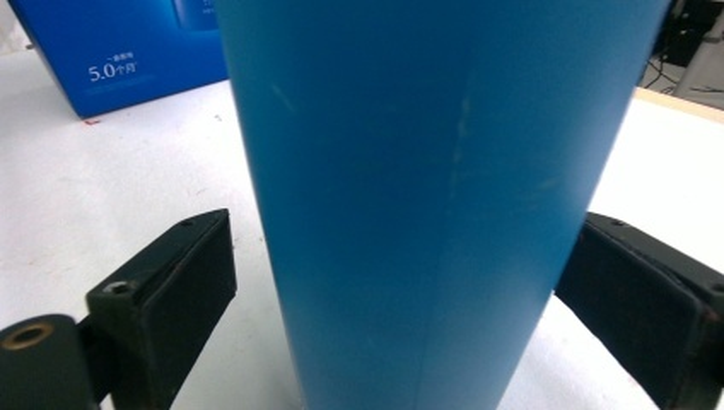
Where in the image do you see the glossy blue printed cardboard box, and how far from the camera (in m)?
(120, 52), 0.28 m
